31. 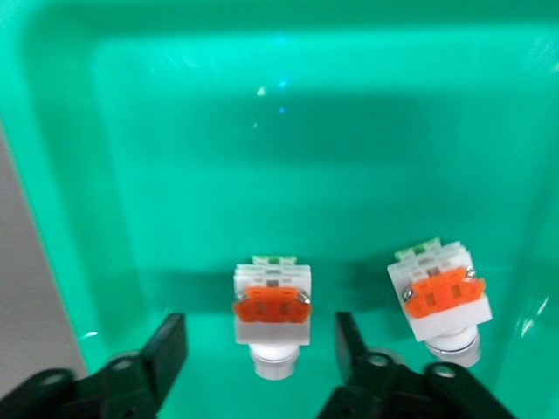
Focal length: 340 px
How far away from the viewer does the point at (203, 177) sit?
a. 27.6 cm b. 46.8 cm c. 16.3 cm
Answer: c.
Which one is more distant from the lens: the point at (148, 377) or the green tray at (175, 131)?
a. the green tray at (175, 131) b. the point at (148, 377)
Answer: a.
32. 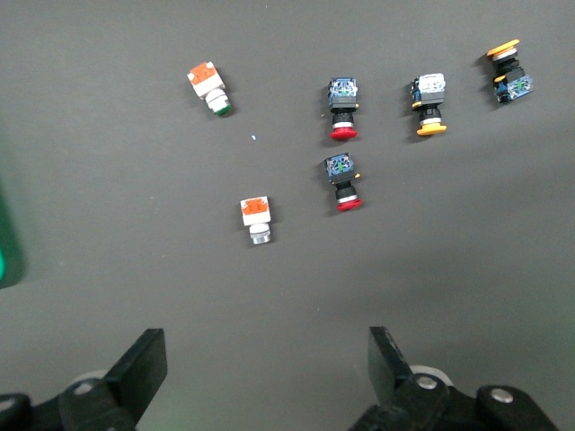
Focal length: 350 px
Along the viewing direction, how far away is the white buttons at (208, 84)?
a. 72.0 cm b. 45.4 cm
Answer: b.
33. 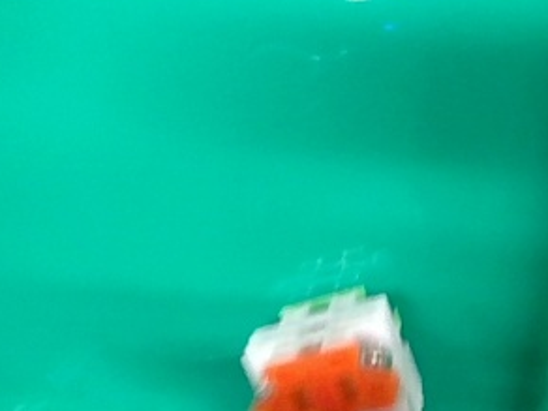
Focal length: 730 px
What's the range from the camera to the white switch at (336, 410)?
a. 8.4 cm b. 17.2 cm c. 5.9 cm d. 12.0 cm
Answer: b.
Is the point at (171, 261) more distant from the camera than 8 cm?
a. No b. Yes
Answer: b.
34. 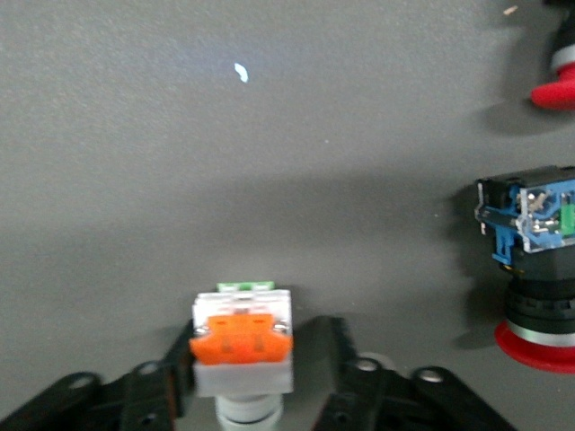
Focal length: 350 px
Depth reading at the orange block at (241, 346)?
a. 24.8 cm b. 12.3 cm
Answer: b.
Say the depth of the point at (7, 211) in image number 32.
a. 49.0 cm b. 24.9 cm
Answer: a.
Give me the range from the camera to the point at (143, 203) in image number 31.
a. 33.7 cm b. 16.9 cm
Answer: b.
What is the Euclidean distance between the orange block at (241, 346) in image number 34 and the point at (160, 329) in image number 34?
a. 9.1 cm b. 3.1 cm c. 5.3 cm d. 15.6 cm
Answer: c.
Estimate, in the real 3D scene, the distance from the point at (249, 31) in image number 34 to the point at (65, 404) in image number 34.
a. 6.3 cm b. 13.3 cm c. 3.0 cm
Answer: b.
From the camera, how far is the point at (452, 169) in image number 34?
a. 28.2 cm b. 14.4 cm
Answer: b.
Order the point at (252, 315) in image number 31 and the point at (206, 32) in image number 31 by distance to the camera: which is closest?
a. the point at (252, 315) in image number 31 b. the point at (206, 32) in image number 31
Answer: b.
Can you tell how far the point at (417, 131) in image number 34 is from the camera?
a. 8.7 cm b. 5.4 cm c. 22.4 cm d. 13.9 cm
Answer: d.
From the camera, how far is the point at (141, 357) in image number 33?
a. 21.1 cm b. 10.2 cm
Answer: a.
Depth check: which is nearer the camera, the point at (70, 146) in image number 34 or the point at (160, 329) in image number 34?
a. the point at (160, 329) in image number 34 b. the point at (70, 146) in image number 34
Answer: b.
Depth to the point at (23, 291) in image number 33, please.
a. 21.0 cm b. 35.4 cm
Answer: a.
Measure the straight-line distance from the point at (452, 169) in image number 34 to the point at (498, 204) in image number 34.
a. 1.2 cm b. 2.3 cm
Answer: b.
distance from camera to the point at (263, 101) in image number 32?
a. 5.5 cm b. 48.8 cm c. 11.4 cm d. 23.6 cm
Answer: b.
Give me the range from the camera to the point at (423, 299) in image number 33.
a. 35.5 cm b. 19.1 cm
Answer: b.
